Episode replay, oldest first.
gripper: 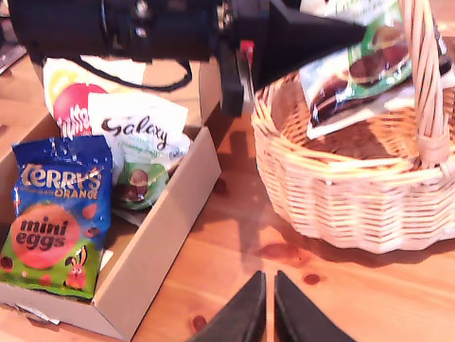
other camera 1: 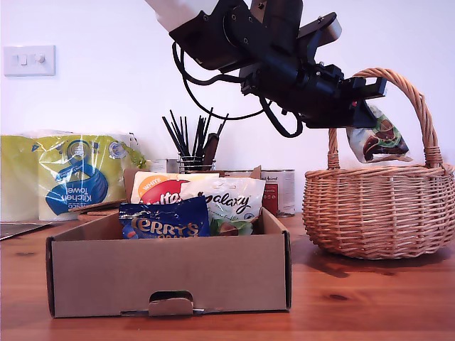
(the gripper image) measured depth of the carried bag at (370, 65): 273 mm
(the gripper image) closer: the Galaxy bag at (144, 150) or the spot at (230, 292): The spot at (230, 292)
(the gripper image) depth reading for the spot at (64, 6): 236 mm
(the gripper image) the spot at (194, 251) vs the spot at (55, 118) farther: The spot at (55, 118)
